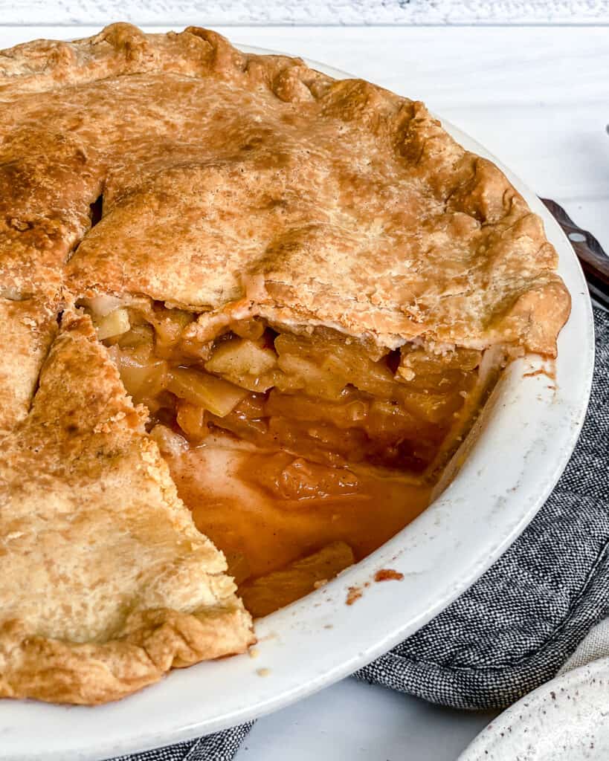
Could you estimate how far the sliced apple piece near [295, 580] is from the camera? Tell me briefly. 37.3 cm or so.
